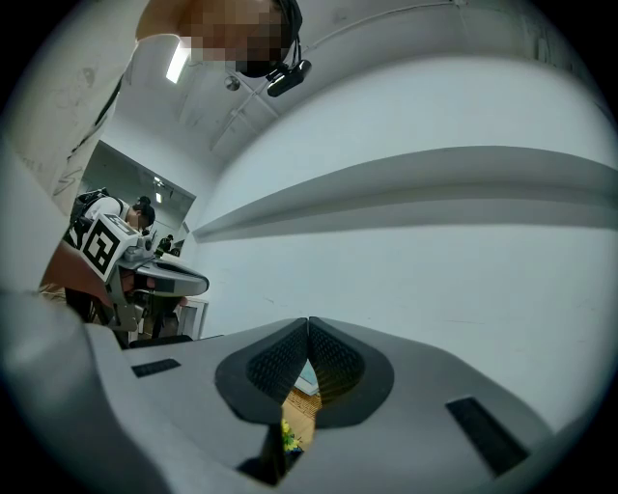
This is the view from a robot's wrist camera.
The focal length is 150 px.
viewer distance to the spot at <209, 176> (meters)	2.192
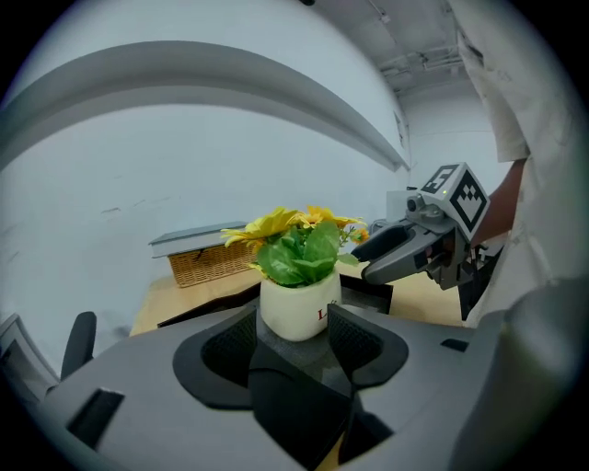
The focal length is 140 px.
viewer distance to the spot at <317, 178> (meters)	0.706
